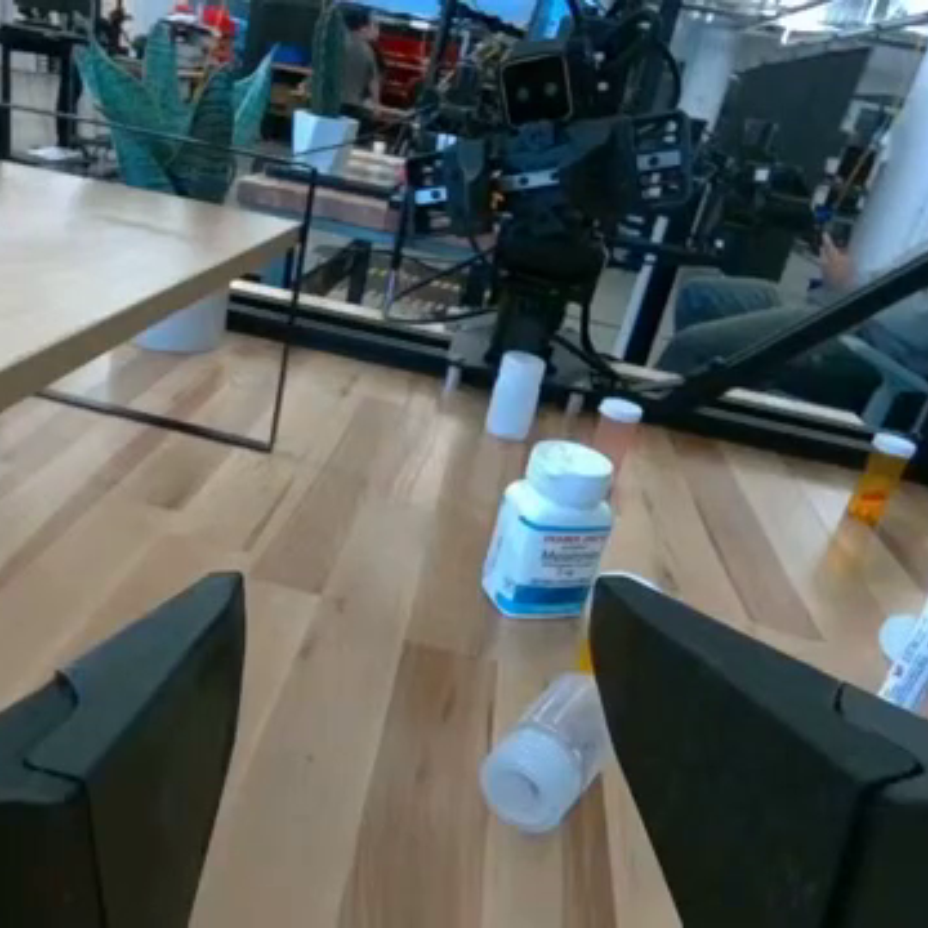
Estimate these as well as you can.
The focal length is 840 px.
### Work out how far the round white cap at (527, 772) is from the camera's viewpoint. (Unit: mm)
290 millimetres.

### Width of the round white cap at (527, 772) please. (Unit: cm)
3.0 centimetres.

